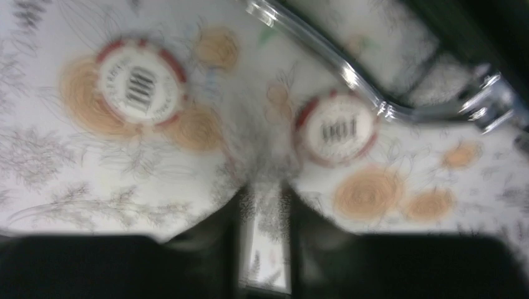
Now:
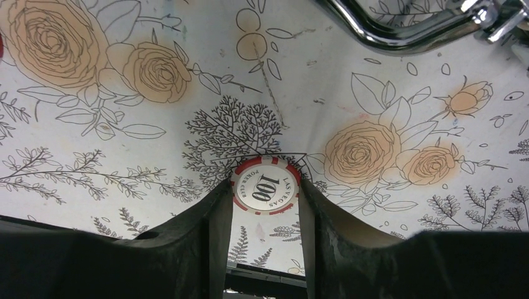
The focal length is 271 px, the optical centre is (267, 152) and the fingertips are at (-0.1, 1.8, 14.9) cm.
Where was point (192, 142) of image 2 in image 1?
[220, 182]
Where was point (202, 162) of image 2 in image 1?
[227, 198]
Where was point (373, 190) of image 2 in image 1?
[376, 223]
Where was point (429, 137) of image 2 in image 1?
[427, 185]
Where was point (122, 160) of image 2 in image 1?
[154, 194]
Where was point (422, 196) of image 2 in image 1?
[418, 230]
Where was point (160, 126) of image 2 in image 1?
[191, 168]
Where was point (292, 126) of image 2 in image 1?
[310, 171]
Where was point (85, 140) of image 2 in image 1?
[122, 178]
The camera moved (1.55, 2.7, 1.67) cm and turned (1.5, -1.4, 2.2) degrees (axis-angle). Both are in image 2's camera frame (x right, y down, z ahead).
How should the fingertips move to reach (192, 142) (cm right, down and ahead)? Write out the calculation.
In image 1: (220, 182)
Lens distortion: small
With the camera's turn undone = (220, 182) rotated by (-1.5, 1.4, -2.2) degrees = (228, 191)
Parallax in y = 191 - 142 = 49 px
Pixels from centre = 191 - 152 = 39 px
Depth = (focal length × move down - pixels from centre × move ahead) / parallax = (271 × 2.7 - 39 × 1.67) / 49 = (731.7 - 65.13) / 49 = 666.57 / 49 = 13.6 cm
Right of the camera = (x - centre x) × depth / focal length = (192 - 267) × 13.6 / 271 = -3.8 cm
Down from the camera = (y - centre y) × depth / focal length = (142 - 152) × 13.6 / 271 = -0.5 cm
From the fingertips = (right, down, depth) - fingertips = (-3.8, -0.5, 13.6) - (-0.1, 1.8, 14.9) = (-3.7, -2.3, -1.3) cm
Is that point where the fingertips would close? no
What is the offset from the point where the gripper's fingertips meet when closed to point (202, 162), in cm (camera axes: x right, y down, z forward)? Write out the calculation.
In image 1: (227, 198)
Lens distortion: small
With the camera's turn undone = (227, 198) rotated by (-1.5, 1.4, -2.2) degrees = (235, 207)
Parallax in y = 207 - 162 = 45 px
Pixels from centre = 207 - 152 = 55 px
Depth = (focal length × move down - pixels from centre × move ahead) / parallax = (271 × 2.7 - 55 × 1.67) / 45 = (731.7 - 91.85) / 45 = 639.85 / 45 = 14.2 cm
Right of the camera = (x - centre x) × depth / focal length = (202 - 267) × 14.2 / 271 = -3.4 cm
Down from the camera = (y - centre y) × depth / focal length = (162 - 152) × 14.2 / 271 = 0.5 cm
From the fingertips = (right, down, depth) - fingertips = (-3.4, 0.5, 14.2) - (-0.1, 1.8, 14.9) = (-3.3, -1.3, -0.7) cm
Is that point where the fingertips would close? maybe
